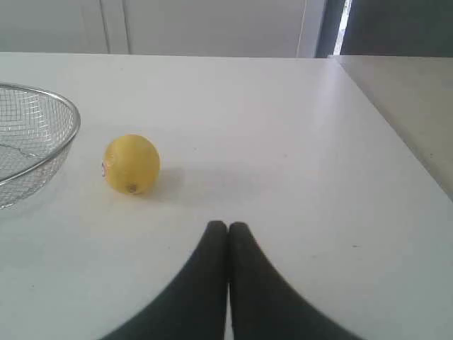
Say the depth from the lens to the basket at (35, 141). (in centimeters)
about 42.3 cm
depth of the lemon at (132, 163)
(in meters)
about 0.337 m
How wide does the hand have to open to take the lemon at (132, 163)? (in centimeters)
about 5.6 cm
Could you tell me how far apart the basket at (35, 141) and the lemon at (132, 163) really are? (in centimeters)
about 16.5 cm
